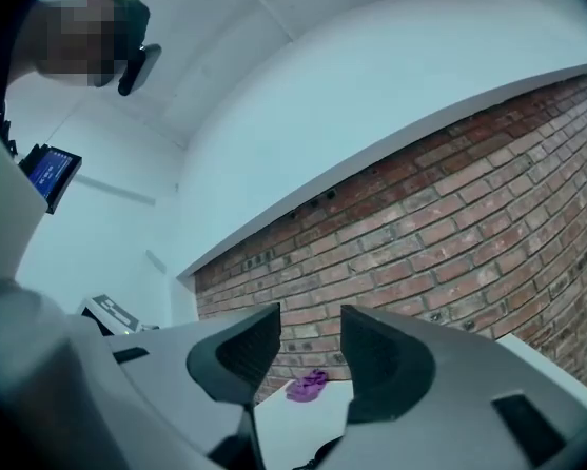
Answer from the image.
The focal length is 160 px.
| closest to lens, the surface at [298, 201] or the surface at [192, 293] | The surface at [298, 201] |
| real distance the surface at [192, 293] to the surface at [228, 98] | 73.2 inches |
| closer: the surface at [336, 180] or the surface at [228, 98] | The surface at [336, 180] |
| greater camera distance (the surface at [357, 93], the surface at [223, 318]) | The surface at [357, 93] |
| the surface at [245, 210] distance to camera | 25.9 inches |
